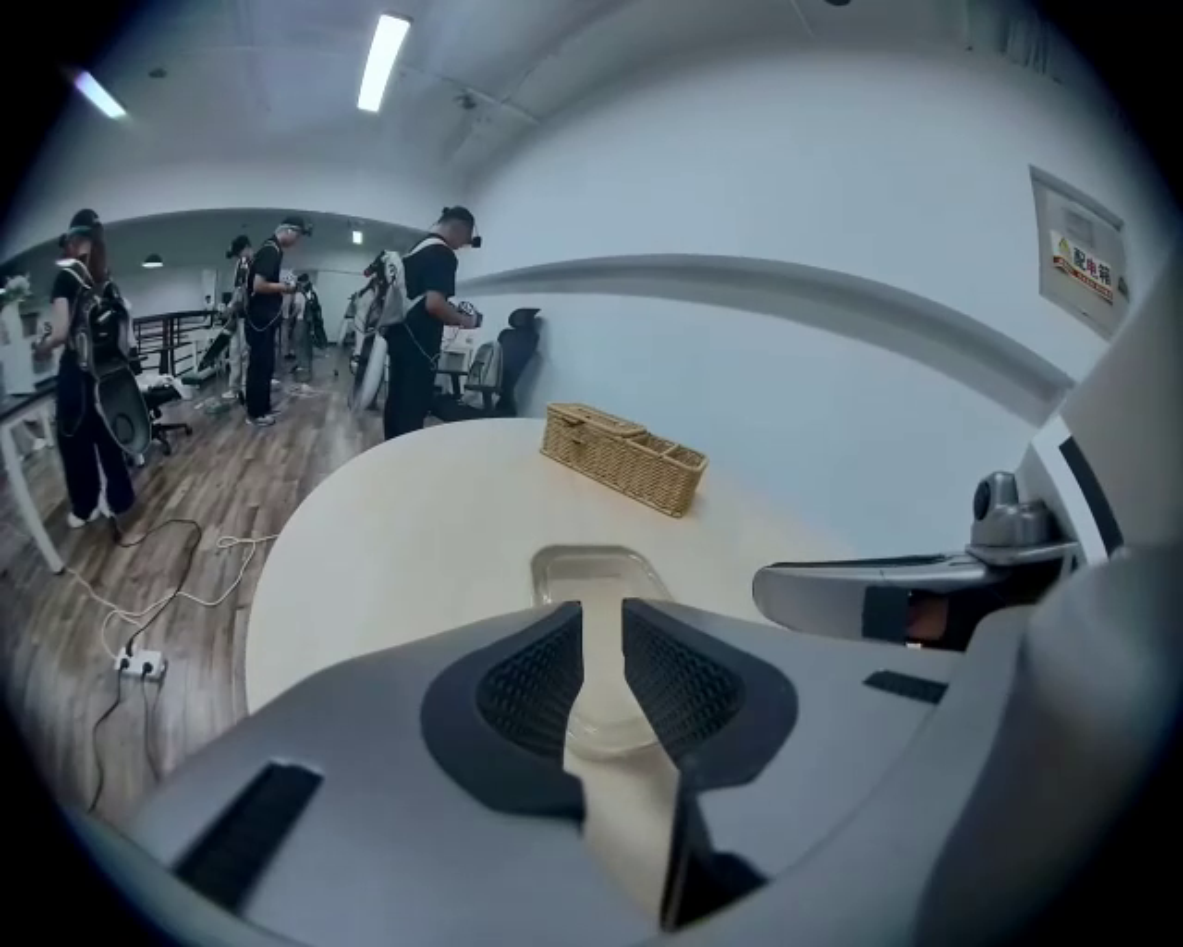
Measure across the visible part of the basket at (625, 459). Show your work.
True span ≈ 29.3 cm
Opposite edges: (546, 422), (696, 490)
Apparent span = √((696 - 546)² + (490 - 422)²) = 165 px
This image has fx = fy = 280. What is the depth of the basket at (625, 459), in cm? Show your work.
Distance from the camera = focal length × true span / apparent span = 280 × 29.3 / 165 = 49.7 cm
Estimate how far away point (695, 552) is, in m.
0.367
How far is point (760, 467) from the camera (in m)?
1.045
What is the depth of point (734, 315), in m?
1.022
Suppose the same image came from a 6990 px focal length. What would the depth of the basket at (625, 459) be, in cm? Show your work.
Distance from the camera = focal length × true span / apparent span = 6990 × 29.3 / 165 = 1241.3 cm
